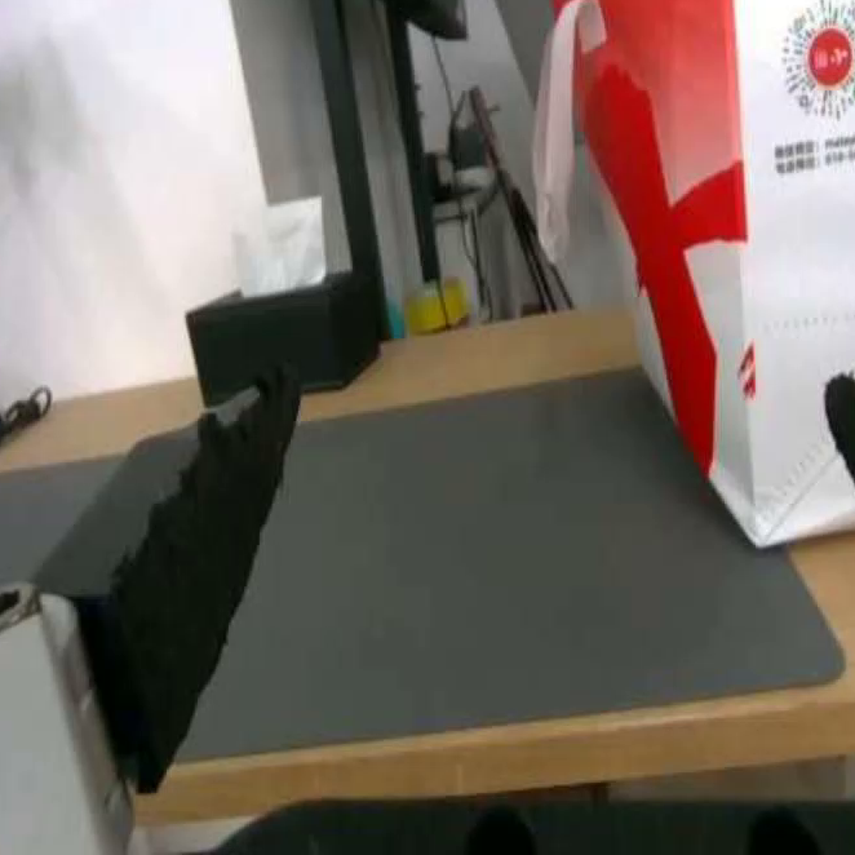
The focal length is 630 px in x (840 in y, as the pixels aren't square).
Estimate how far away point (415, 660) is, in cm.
34.4
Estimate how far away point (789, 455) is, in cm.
34.6
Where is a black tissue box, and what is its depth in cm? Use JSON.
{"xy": [320, 329], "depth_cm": 75.4}
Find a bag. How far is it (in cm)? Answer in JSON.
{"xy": [819, 220], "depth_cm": 32.2}
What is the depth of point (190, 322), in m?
0.780
